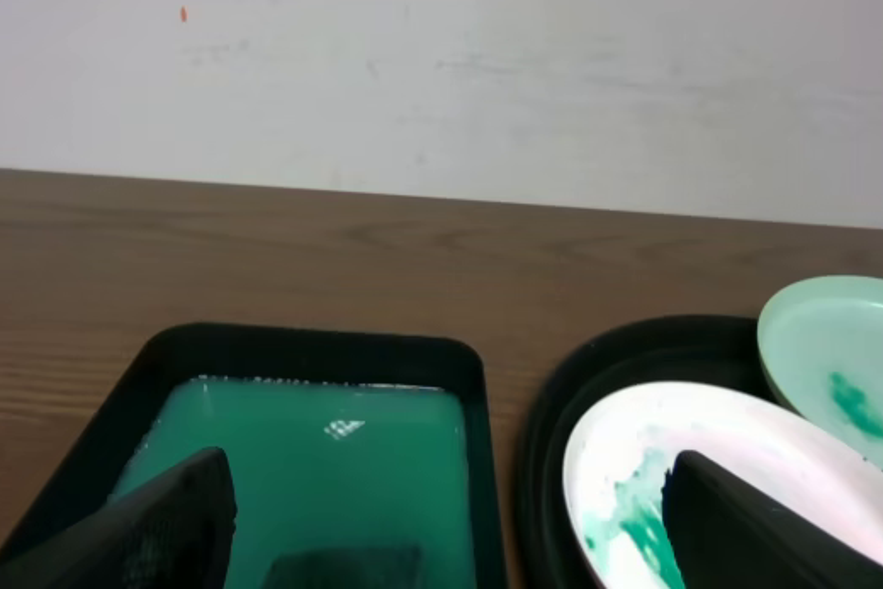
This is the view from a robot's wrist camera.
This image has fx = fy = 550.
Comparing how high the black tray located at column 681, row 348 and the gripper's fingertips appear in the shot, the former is higher.
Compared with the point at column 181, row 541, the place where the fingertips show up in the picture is higher.
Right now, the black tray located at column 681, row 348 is 35.1 centimeters from the gripper tips.
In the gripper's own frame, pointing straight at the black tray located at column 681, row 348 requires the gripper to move down.
